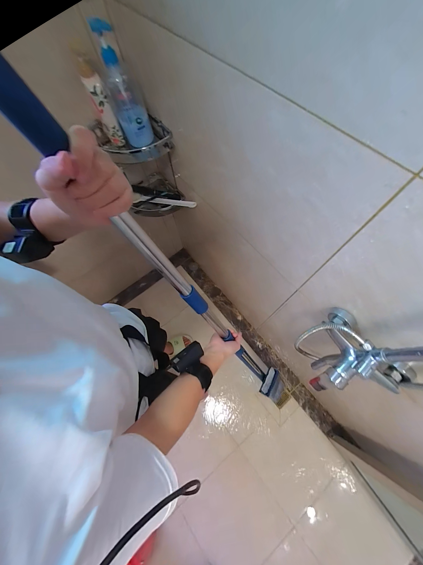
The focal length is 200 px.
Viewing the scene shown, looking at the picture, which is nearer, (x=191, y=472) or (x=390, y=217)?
(x=390, y=217)

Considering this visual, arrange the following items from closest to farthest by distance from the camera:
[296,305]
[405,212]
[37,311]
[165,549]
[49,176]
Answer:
[49,176], [37,311], [405,212], [296,305], [165,549]

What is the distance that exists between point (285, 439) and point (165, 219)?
1294mm

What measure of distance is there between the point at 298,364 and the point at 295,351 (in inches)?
2.87

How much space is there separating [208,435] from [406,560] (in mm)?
991

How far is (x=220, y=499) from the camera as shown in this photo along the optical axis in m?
1.004

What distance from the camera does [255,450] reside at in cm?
106.2

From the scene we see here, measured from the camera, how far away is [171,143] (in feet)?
1.954

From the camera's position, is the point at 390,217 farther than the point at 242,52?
No

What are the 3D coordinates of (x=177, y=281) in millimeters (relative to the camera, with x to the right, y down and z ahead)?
(-59, -2, 358)

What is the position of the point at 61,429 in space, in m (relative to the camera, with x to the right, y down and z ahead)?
(-0.128, 0.125, 0.175)

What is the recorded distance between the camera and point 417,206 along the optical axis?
25.5cm

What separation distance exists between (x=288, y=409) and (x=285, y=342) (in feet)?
1.158

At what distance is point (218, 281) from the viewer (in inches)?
53.20

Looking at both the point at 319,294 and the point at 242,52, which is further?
the point at 319,294

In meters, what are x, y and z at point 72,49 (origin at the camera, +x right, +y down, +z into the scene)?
(-0.280, -0.469, 0.413)

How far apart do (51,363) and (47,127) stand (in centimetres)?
21.9

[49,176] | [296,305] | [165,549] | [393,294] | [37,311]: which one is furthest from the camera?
[165,549]

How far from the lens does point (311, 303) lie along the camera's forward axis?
0.591 m

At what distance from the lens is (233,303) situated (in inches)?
52.21

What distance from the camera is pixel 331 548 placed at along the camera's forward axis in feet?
3.064

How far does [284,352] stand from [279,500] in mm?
694

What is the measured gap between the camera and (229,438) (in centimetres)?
108.6
